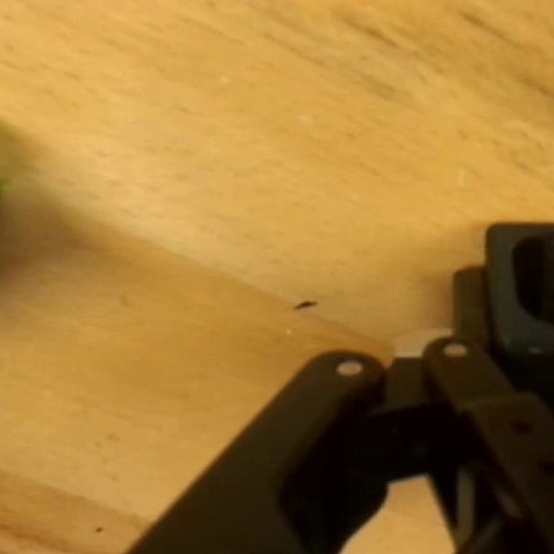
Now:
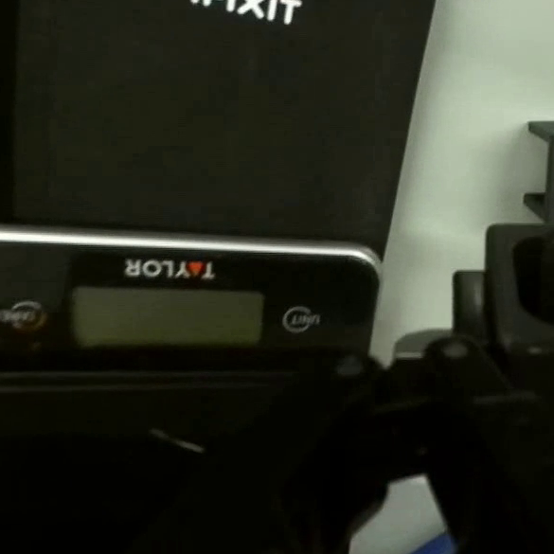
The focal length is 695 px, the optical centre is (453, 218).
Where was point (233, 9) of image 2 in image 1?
out of view
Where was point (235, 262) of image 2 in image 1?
out of view
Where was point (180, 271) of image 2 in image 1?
out of view
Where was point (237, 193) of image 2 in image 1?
out of view
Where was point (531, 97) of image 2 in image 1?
out of view
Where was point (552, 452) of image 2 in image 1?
on the gripper
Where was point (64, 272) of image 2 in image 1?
out of view
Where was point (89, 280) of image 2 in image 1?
out of view
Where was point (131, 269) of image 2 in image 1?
out of view
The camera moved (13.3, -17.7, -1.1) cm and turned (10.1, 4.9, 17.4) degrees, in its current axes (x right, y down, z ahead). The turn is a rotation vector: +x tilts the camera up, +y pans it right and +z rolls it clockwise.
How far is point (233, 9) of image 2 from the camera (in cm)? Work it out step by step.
Same point in image 1: out of view, so can't triangulate
Estimated depth ~ 22.1 cm
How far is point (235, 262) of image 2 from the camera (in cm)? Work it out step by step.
Same point in image 1: out of view, so can't triangulate
Estimated depth ~ 24.2 cm
